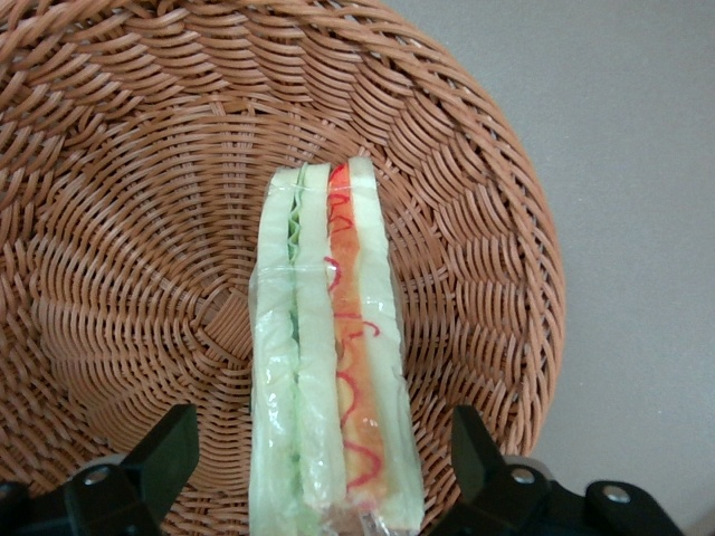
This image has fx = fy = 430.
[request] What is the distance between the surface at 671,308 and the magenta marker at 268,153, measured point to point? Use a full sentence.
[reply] I can't see the magenta marker here.
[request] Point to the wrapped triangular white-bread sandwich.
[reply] 330,359
